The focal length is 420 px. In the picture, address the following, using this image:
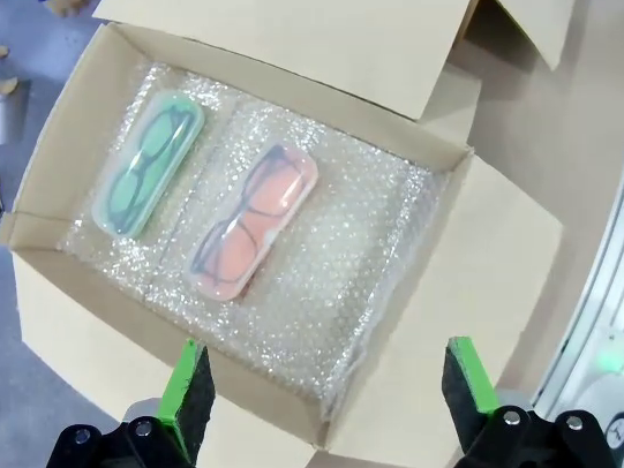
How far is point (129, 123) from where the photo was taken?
43.5 centimetres

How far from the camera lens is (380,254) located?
0.391 meters

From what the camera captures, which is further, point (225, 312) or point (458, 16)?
point (225, 312)

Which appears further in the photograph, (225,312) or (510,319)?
(225,312)

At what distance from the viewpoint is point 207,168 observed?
1.373 feet

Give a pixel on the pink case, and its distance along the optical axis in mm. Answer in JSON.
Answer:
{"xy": [254, 221], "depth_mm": 409}

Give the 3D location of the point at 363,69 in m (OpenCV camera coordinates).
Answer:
(0.041, -0.129, 0.309)

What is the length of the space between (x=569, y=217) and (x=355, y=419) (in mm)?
285

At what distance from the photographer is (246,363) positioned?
1.319 feet

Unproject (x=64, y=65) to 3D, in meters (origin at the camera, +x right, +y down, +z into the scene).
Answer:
(-1.103, -0.754, 1.528)

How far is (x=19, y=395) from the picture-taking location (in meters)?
1.467

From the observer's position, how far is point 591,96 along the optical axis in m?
0.367

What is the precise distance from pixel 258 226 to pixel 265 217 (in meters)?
0.011

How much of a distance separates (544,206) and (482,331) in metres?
0.160

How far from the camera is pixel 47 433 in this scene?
1439 mm

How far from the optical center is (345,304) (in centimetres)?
39.3

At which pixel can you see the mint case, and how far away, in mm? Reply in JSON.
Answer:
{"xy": [150, 165], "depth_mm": 424}

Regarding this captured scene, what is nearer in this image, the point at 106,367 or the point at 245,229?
the point at 106,367

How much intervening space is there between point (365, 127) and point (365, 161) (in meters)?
0.041
